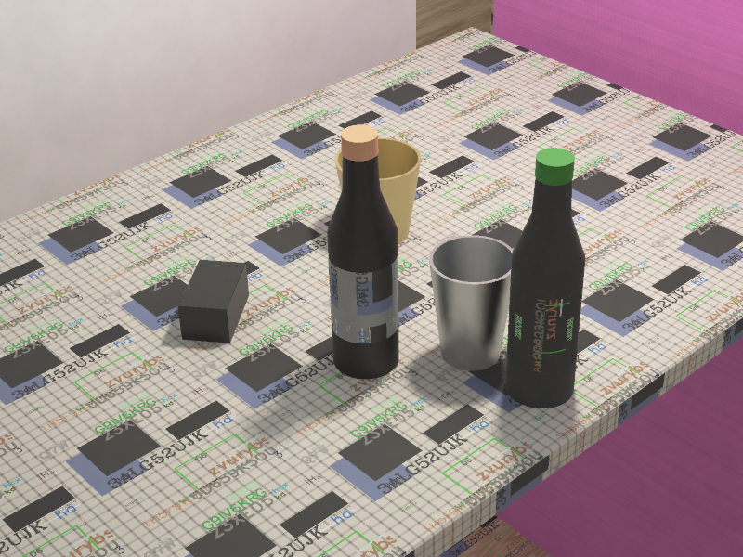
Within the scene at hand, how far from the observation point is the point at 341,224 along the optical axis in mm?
1074

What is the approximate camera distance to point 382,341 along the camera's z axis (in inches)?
44.57

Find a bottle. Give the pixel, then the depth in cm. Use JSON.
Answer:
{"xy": [546, 291], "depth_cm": 104.3}

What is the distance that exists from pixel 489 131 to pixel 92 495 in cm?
70.2

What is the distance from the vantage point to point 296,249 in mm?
1327

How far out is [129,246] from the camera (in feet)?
4.39

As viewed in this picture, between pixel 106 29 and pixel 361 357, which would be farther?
pixel 106 29

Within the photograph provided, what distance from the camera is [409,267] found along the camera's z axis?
129.5 cm

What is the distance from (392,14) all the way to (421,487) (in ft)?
3.17

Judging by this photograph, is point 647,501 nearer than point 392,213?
No

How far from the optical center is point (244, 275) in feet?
4.06

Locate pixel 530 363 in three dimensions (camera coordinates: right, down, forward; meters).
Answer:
(0.134, 0.072, 1.088)

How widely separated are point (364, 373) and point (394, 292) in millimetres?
83

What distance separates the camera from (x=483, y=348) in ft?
3.75

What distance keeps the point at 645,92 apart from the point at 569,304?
68.8 cm

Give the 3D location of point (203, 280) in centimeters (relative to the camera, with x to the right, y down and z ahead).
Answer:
(-15.8, 0.2, 121.5)

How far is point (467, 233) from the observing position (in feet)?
4.41

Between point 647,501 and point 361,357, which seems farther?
point 647,501

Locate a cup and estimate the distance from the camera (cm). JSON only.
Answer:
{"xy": [471, 304], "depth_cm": 110.5}
